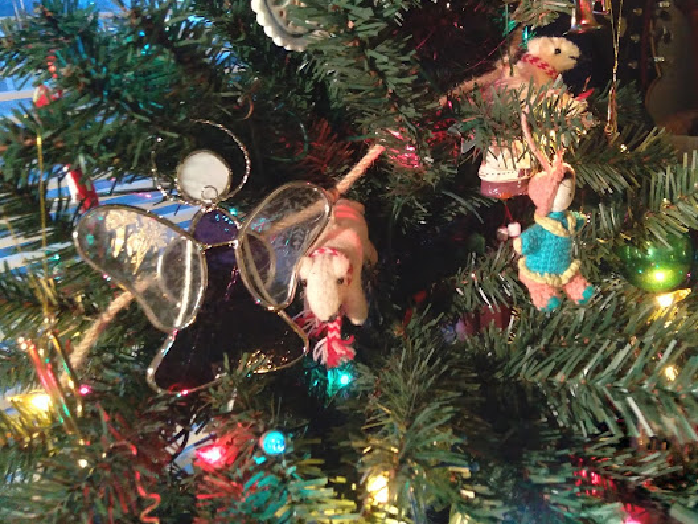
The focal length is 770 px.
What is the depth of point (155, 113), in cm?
33.6
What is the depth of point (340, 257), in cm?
35.6
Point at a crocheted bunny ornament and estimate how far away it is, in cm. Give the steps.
Position in the image: (550, 234)
Edges: (524, 113), (553, 308)
Size in pixels = √((553 − 524)² + (308 − 113)²) = 197 px
Physical size ≈ 9.9 cm
Distance from the camera = focal length × physical size ÷ size in pixels = 770 × 9.9 ÷ 197 = 38.7 cm
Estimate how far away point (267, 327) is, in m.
0.399
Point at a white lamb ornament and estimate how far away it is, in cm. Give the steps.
Position in the image: (336, 282)
Edges: (324, 364), (348, 200)
Size in pixels = √((348 − 324)² + (364 − 200)²) = 166 px
Physical size ≈ 7.8 cm
Distance from the camera = focal length × physical size ÷ size in pixels = 770 × 7.8 ÷ 166 = 36.2 cm
